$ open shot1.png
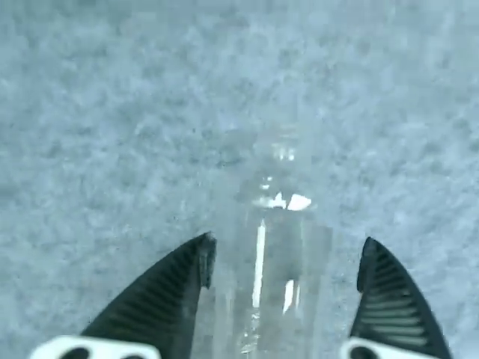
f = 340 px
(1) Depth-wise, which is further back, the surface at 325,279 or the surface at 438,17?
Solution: The surface at 325,279
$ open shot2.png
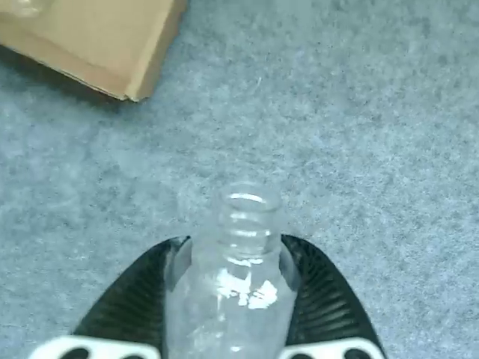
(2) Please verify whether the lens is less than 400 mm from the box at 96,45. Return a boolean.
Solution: True
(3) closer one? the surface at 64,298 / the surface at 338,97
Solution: The surface at 338,97
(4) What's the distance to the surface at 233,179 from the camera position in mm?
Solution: 225 mm
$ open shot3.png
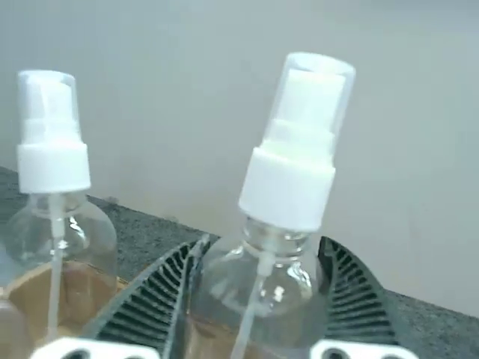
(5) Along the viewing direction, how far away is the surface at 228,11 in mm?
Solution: 238 mm
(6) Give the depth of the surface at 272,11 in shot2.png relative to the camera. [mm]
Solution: 197 mm
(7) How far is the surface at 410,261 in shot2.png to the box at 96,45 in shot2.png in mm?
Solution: 254 mm
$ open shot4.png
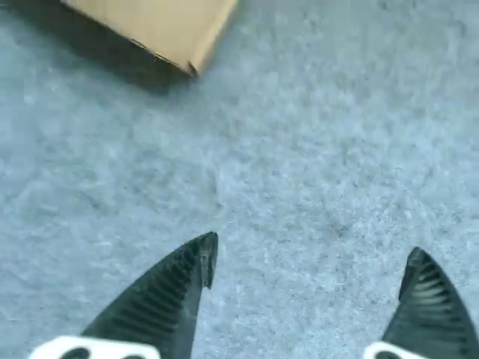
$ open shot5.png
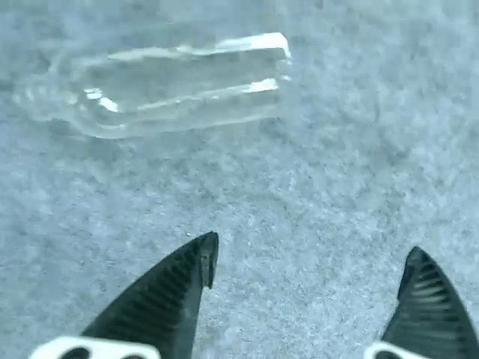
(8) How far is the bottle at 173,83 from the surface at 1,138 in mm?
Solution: 86 mm
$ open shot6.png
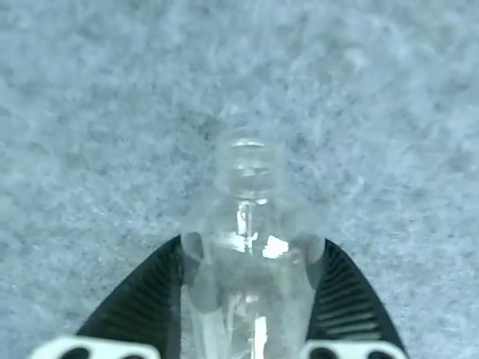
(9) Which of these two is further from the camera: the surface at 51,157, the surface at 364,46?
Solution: The surface at 51,157
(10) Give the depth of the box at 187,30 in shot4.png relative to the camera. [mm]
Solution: 207 mm
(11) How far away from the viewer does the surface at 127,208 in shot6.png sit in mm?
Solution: 122 mm
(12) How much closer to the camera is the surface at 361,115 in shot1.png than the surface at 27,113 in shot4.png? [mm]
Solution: 82 mm
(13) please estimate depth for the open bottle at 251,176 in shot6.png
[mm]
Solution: 106 mm
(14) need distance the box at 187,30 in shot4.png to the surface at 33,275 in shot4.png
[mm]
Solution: 187 mm
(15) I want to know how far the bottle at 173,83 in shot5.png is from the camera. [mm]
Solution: 160 mm
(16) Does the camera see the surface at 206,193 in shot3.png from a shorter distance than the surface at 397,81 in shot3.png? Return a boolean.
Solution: False
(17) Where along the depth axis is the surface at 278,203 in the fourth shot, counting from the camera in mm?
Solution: 225 mm
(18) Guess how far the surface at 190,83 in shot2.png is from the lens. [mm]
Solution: 208 mm
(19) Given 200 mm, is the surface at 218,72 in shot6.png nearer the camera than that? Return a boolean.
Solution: True
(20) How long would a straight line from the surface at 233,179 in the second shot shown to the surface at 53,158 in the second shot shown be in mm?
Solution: 117 mm
